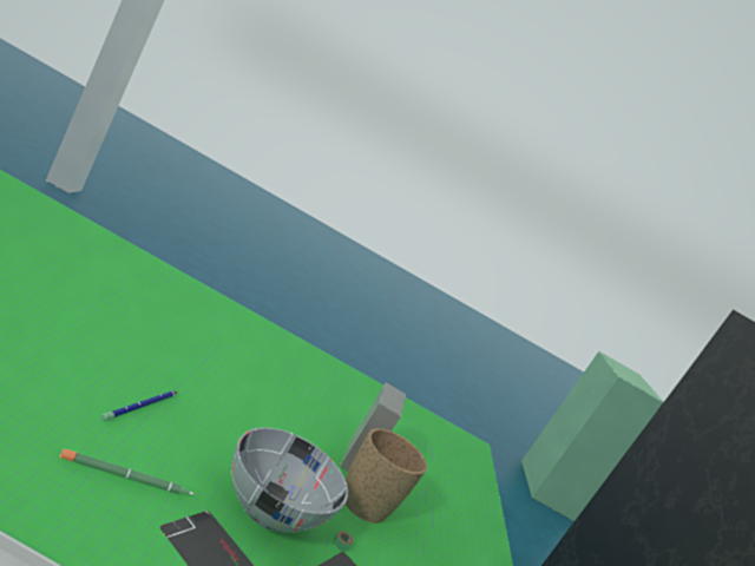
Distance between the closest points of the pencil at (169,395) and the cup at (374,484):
20.3 centimetres
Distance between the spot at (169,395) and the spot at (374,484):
23.5 centimetres
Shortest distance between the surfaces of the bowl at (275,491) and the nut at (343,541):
2.7 centimetres
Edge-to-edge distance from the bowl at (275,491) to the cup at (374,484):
4.0 centimetres
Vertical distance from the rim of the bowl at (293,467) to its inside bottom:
5.1 centimetres
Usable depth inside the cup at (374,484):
7.2 centimetres
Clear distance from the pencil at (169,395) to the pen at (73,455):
6.0 centimetres
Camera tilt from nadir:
76 deg
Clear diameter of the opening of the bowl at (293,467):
10.9 centimetres
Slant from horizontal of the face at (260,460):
55 deg
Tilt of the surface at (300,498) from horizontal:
46 deg
